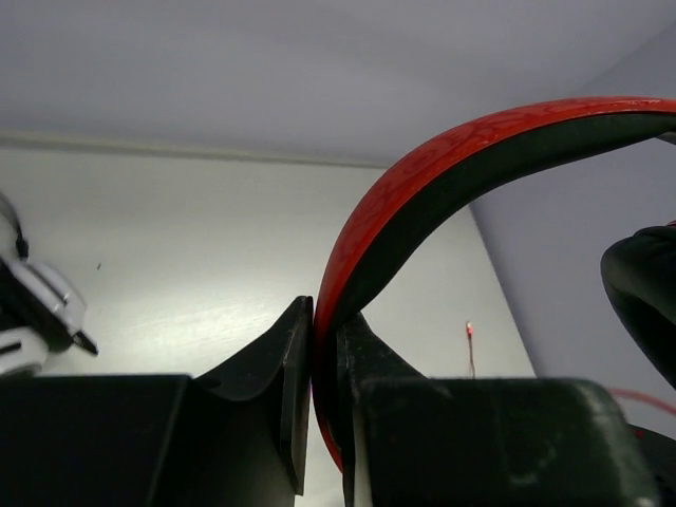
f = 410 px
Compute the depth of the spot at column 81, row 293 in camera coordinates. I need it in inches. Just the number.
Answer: 19.1
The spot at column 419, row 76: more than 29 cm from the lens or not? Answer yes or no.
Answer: Yes.
